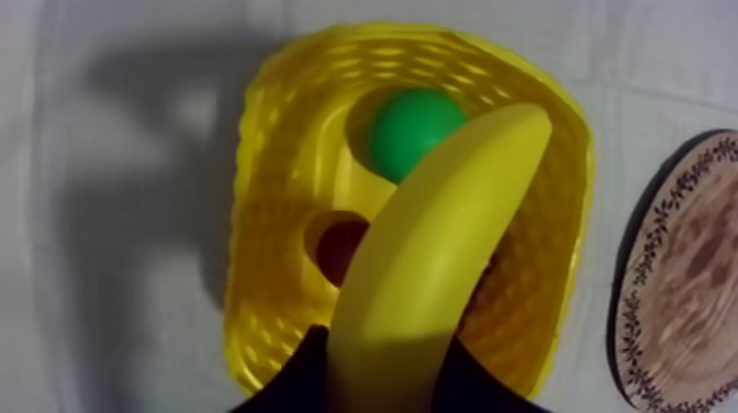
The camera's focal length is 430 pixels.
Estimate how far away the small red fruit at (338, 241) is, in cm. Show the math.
True size: about 4.3 cm
Opposite edges: (323, 275), (350, 217)
Apparent size = sqrt((350 - 323)^2 + (275 - 217)^2) = 64 px
Distance from the camera = focal length * true size / apparent size = 430 * 4.3 / 64 = 28.9 cm
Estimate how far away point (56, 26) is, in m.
0.284
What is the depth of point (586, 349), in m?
0.332
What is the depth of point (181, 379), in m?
0.335
